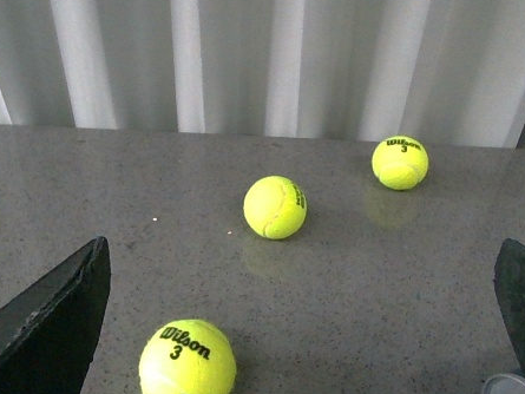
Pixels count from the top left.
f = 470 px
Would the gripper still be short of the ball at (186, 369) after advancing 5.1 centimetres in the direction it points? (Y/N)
Y

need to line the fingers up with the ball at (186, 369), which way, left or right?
left

